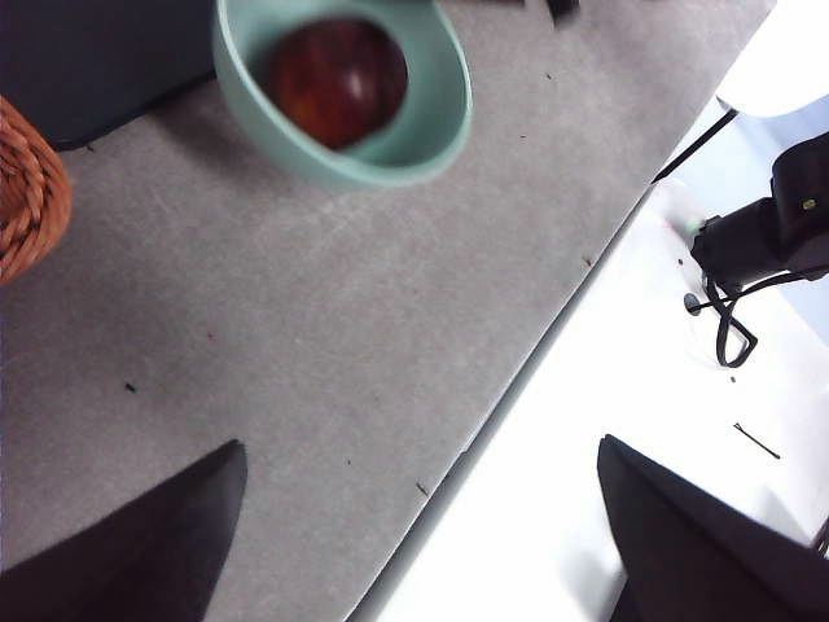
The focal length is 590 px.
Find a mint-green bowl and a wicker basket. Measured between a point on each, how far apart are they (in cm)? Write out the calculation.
Mint-green bowl: pixel (419, 145), depth ≈ 30.5 cm
Wicker basket: pixel (35, 191), depth ≈ 22.1 cm
Difference in the image plane ≈ 14.9 cm
Depth difference = 30.5 - 22.1 = 8.4 cm
Straight-line distance = sqrt(difference in the image plane^2 + depth difference^2) = sqrt(14.9^2 + 8.4^2) = 17.1 cm
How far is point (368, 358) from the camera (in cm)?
33.7
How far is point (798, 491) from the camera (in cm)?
49.5
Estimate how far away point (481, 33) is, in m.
0.461
